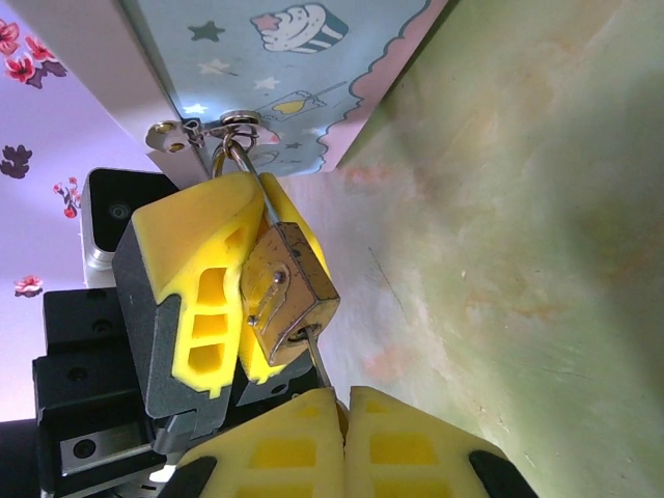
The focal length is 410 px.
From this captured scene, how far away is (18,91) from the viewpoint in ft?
2.18

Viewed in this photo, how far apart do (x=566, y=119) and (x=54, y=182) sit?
0.81 meters

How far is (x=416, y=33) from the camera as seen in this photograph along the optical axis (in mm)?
93

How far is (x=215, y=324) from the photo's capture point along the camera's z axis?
115mm

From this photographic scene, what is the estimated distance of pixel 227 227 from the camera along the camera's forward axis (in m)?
0.10

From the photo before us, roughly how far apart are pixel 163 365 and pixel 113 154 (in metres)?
0.71

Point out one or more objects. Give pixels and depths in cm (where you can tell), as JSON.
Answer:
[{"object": "key", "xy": [319, 365]}, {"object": "padlock", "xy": [292, 296], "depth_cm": 9.9}]

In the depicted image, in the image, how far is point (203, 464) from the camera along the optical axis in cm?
6.1

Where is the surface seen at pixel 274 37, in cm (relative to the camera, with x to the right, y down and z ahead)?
(-1.2, -4.3, 8.1)

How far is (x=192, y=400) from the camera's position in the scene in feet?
0.40

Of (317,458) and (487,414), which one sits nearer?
(317,458)

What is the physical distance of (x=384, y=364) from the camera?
18.2 centimetres

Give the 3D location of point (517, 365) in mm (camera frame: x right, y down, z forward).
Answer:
(40, 25, 88)

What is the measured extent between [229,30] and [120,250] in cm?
7.9

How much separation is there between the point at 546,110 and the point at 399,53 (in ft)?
0.15

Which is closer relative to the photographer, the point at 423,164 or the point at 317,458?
the point at 317,458

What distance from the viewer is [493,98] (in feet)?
0.27

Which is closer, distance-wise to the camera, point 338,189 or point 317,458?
point 317,458
